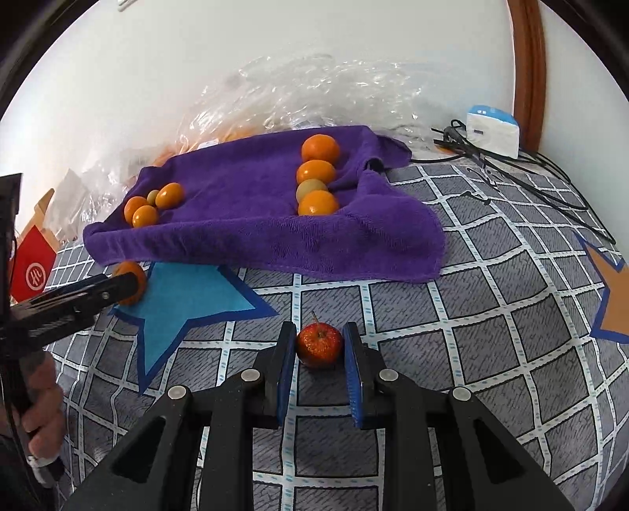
### 2 inches of clearance, enough for the small red apple? Write 1 for yes and 0 for no.
1

### For the purple towel and the larger orange located at (317,203), whose distance to the camera is larger?
the larger orange

### need distance the larger orange located at (317,203) to the purple towel located at (348,247)
1.8 inches

